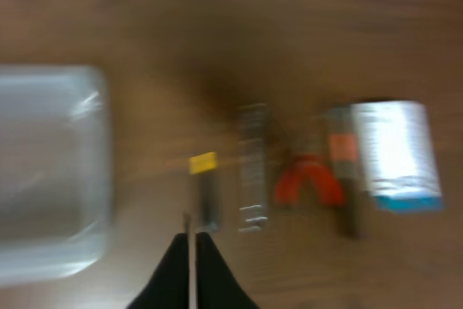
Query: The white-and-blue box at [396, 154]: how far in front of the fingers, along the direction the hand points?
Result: 29.1 cm more.
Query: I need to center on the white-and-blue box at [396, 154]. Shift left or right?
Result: Right, no doubt.
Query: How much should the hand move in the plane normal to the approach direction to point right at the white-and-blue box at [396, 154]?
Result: Go 29.4 cm to the right and 9.6 cm down.
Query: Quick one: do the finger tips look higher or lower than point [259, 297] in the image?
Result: In the image, the finger tips appear higher than point [259, 297].
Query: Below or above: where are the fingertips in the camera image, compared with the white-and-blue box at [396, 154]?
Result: In the camera image, the fingertips are below the white-and-blue box at [396, 154].
